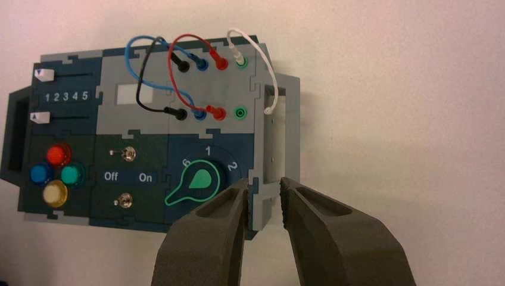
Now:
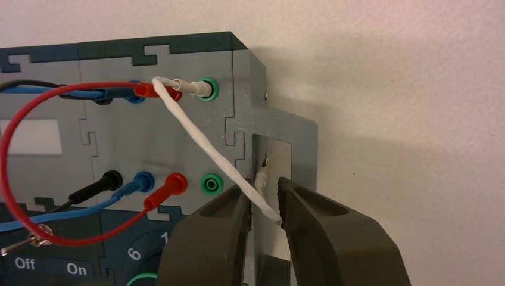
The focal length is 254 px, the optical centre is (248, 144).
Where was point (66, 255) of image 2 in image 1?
[140, 167]
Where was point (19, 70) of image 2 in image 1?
[138, 57]
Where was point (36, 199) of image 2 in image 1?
[129, 131]
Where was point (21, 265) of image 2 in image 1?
[108, 177]
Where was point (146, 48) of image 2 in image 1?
[211, 43]
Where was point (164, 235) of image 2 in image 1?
[207, 148]
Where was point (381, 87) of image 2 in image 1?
[345, 82]
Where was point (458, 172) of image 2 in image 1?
[399, 135]
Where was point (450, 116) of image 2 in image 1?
[389, 99]
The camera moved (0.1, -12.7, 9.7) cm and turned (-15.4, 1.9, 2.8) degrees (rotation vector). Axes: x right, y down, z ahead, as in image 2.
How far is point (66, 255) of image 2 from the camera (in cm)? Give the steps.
Same point in image 1: (140, 167)
Lens distortion: small
Corrected for the turn = (140, 167) rotated by (15.4, -1.9, -2.8) degrees = (128, 104)
Shift in y = 104 − 255 = -151 px
Pixels from centre = 104 − 144 = -40 px
Depth = (focal length × move down − pixels from centre × move ahead) ÷ shift = (254 × (-12.7) − (-40) × 9.7) ÷ (-151) = (-3225.8 − (-388)) ÷ (-151) = -2837.8 ÷ (-151) = 18.8 cm
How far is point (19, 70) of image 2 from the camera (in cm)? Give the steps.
Same point in image 1: (138, 57)
Lens distortion: small
Corrected for the turn = (138, 57) rotated by (15.4, -1.9, -2.8) degrees = (104, -25)
Shift in y = -25 − 70 = -95 px
Pixels from centre = -25 − 144 = -169 px
Depth = (focal length × move down − pixels from centre × move ahead) ÷ shift = (254 × (-12.7) − (-169) × 9.7) ÷ (-95) = (-3225.8 − (-1639.3)) ÷ (-95) = -1586.5 ÷ (-95) = 16.7 cm
